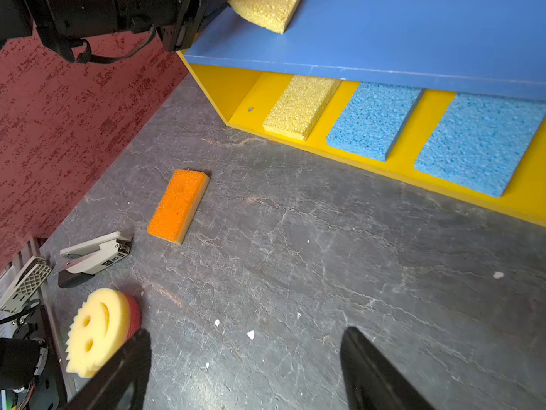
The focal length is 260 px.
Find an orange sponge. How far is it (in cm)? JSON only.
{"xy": [188, 184], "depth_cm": 43.3}
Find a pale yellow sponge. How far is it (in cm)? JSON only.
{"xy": [293, 116], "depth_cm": 38.4}
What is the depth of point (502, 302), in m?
0.218
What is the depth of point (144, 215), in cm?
48.1
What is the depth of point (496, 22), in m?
0.177
